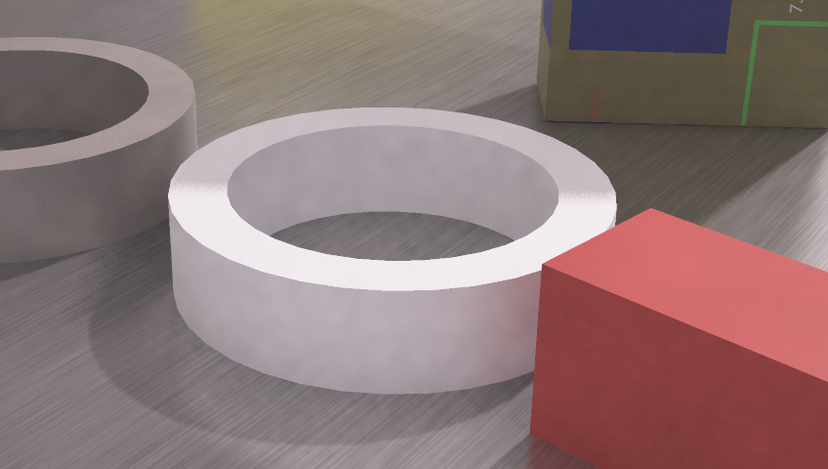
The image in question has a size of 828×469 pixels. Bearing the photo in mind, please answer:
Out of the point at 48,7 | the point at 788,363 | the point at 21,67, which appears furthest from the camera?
the point at 48,7

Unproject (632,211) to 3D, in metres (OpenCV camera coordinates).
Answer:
(0.058, -0.006, 0.376)

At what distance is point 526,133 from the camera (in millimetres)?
359

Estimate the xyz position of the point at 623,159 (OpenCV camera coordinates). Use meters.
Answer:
(0.060, -0.021, 0.407)

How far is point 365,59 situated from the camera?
48.1cm

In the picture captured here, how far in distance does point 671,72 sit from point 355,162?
0.114 m

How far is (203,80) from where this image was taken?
458mm

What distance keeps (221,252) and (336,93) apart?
0.164 m

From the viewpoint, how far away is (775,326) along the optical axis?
24.5 centimetres

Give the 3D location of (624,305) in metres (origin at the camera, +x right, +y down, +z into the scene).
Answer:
(0.037, 0.013, 0.253)

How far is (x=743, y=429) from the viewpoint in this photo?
243 mm

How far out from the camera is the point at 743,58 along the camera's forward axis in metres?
0.422

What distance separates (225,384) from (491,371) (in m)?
0.055

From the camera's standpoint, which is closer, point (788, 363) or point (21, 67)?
point (788, 363)

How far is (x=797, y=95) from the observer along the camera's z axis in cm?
42.7

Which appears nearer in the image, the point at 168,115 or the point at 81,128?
the point at 168,115

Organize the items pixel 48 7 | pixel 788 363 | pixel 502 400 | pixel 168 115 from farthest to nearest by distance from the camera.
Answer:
1. pixel 48 7
2. pixel 168 115
3. pixel 502 400
4. pixel 788 363

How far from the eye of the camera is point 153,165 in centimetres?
35.5

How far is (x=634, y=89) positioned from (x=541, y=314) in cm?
17.4

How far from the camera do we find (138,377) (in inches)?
11.62

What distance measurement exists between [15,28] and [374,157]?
17.1 centimetres

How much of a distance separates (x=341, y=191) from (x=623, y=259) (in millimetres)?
117
